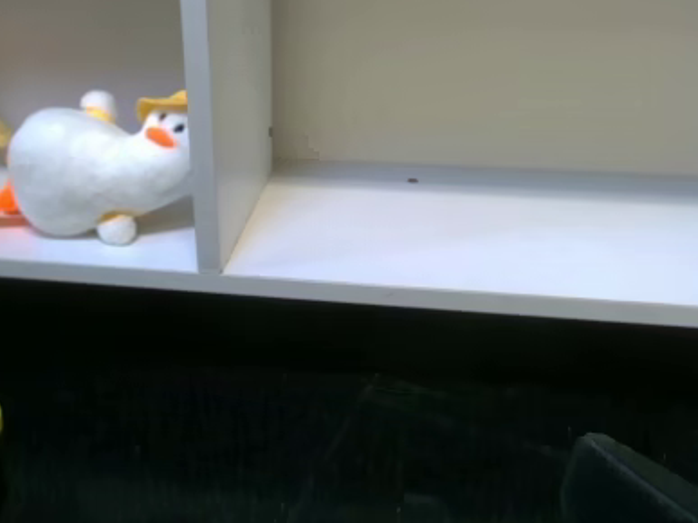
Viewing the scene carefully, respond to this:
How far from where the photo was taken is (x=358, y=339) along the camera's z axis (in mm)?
422

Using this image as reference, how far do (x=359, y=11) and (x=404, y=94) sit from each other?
0.071 meters

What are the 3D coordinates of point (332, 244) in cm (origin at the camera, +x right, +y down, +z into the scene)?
(-1.1, -1.0, 35.8)

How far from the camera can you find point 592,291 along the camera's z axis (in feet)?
1.065

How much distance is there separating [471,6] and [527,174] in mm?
135

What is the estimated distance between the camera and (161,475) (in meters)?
0.304

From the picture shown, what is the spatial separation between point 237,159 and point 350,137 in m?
0.160

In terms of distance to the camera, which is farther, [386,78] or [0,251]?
[386,78]

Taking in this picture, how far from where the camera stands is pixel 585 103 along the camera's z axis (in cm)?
46.6

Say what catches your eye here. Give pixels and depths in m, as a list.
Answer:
- shelf [504,251]: 0.362 m

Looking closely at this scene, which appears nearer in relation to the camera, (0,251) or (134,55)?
(0,251)

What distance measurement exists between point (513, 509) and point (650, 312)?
122mm

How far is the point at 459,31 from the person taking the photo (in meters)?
0.443

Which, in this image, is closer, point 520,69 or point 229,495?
point 229,495

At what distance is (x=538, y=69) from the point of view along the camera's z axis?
45.5 centimetres

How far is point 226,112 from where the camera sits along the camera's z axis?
31.0 cm

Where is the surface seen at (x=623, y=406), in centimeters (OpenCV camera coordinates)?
(16.5, 8.8, 37.7)

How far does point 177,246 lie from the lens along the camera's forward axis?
1.122 feet
